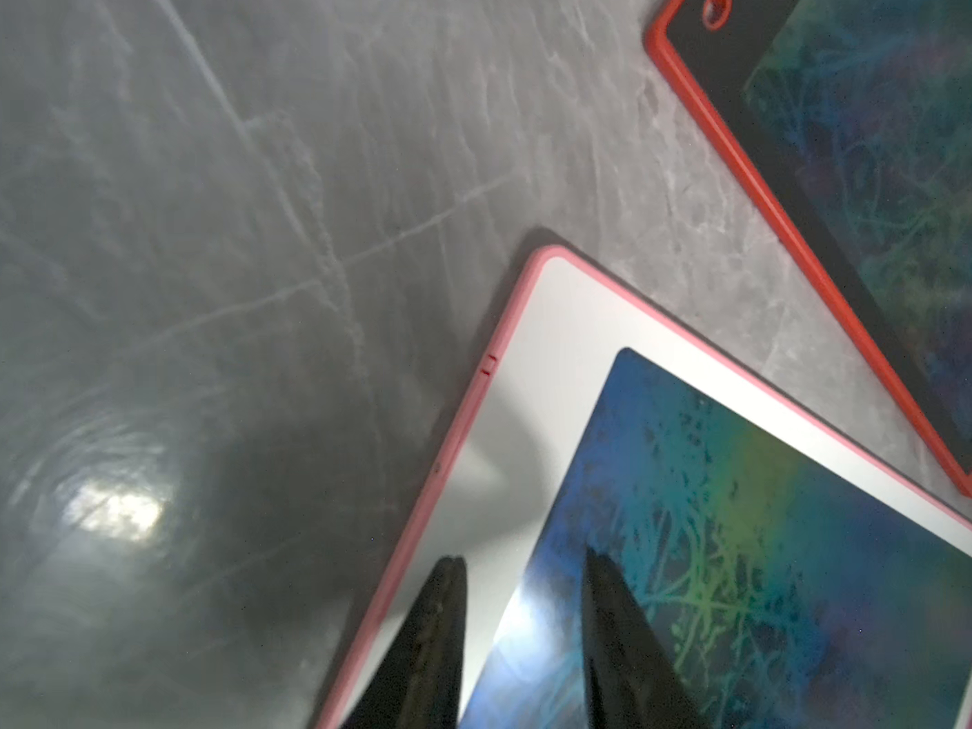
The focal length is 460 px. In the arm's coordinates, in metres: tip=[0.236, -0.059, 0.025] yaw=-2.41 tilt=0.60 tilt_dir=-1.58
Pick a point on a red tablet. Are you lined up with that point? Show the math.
Red tablet: pixel (841, 43)
Spot straight below the gripper: (516, 543)
Offset right in the image ≈ 0.103 m
Offset up in the image ≈ 0.125 m
Image right, in the arm's axes = (cos(yaw), sin(yaw)) = (cos(-2.41), sin(-2.41)) = (-0.744, -0.668)
Image up, in the arm's axes = (-sin(yaw), cos(yaw)) = (0.668, -0.744)
Move = offset right · image right + offset up · image up = 0.103 · (-0.744, -0.668) + 0.125 · (0.668, -0.744) = (0.007, -0.162) m
Goal = tip + move = (0.236, -0.059) + (0.007, -0.162) = (0.243, -0.221) m
Length of the move = √(0.007² + (-0.162)²) = 0.162 m
Lined up (within 0.02 m)? 0.162 ≥ 0.02, so no
